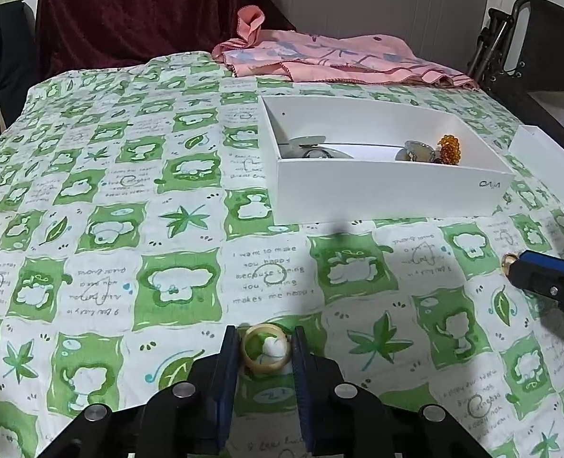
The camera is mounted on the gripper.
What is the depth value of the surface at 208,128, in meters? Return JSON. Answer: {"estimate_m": 0.255}
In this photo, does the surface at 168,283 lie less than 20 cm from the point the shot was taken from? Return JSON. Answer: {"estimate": true}
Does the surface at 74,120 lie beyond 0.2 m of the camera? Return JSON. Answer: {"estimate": true}
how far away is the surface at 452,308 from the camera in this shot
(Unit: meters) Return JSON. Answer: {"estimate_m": 0.139}
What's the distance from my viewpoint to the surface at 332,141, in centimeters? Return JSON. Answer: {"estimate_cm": 24.3}
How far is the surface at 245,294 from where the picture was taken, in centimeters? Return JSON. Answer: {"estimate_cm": 13.9}
